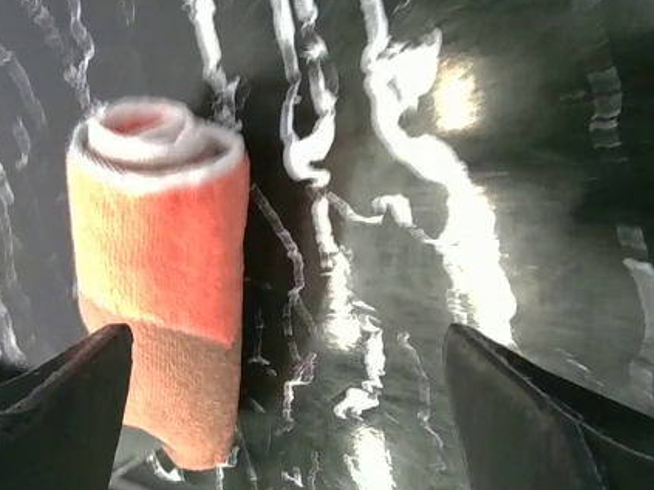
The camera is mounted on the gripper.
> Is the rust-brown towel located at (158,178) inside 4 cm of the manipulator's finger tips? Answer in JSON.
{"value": false}
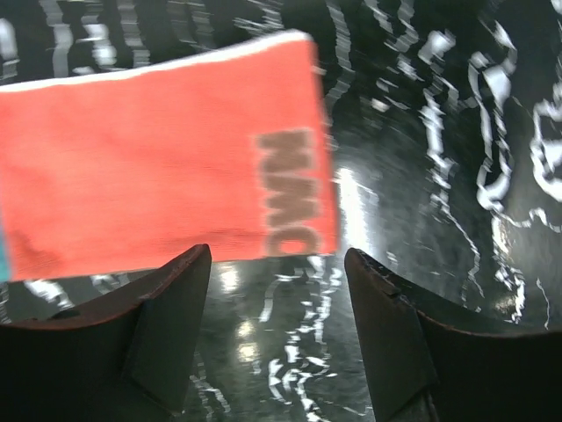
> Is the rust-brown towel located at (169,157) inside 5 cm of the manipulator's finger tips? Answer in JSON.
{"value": false}
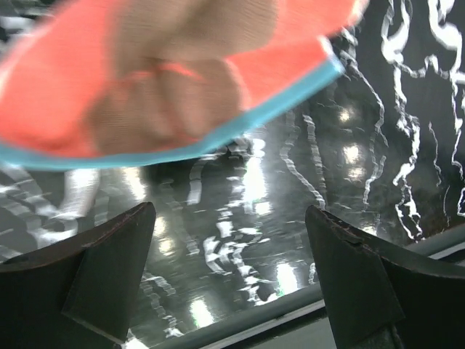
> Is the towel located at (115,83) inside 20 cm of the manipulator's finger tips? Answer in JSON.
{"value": true}
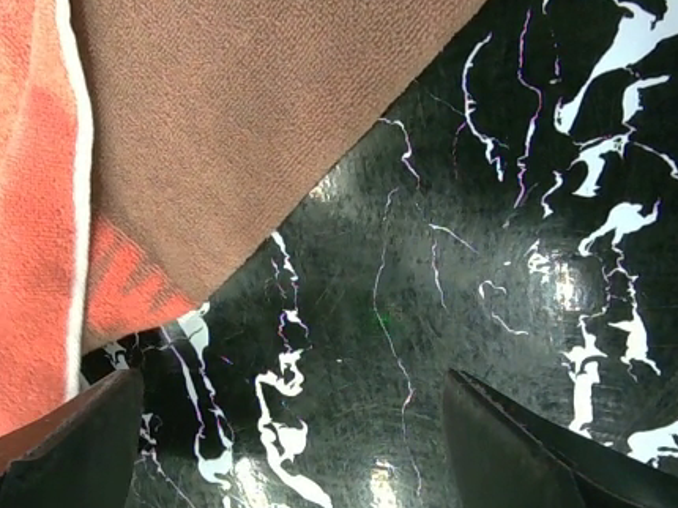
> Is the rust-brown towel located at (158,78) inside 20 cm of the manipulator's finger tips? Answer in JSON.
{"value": true}
